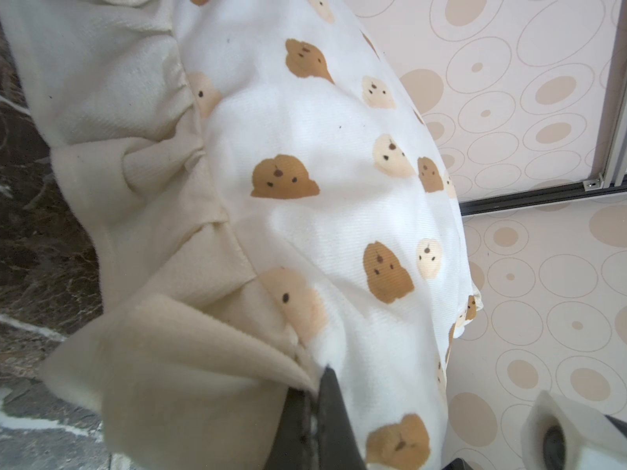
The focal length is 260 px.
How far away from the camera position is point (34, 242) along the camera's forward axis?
15.6 cm

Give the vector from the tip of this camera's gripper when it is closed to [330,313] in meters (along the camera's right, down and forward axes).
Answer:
(0.007, -0.023, 0.002)

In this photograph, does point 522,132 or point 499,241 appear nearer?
point 522,132

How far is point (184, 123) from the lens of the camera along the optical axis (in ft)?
0.432

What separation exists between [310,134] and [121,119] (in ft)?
0.320

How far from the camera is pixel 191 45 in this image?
0.150 m

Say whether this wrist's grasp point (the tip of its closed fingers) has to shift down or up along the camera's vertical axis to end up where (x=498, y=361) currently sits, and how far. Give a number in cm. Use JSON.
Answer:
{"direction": "down", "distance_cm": 24.9}

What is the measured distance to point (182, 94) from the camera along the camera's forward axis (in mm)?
134

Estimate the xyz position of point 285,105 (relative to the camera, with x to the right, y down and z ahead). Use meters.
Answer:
(-0.016, -0.070, 0.151)

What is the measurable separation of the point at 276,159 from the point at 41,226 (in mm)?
151

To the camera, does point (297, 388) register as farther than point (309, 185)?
No

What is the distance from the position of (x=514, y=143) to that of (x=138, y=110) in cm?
76.9

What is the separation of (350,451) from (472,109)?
67.9cm

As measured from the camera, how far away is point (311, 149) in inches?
5.94

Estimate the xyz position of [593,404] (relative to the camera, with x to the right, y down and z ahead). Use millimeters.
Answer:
(582, 330, 550)

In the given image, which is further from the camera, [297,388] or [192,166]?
[192,166]

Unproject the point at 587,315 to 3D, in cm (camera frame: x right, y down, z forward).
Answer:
(63.1, 17.2, 60.8)

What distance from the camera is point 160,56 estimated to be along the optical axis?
0.143 meters

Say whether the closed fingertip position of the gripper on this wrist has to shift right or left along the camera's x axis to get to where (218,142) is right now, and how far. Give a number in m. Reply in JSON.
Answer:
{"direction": "left", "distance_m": 0.046}

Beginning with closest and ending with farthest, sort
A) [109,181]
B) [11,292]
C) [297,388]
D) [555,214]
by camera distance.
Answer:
[297,388] < [109,181] < [11,292] < [555,214]

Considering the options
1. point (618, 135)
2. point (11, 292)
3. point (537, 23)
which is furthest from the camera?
point (618, 135)

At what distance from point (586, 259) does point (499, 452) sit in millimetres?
479

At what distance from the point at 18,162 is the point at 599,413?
314mm

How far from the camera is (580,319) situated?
2.004 feet

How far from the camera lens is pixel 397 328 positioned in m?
0.124

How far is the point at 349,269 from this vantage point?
0.413 feet

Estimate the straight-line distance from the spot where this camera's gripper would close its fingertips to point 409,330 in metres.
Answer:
0.060
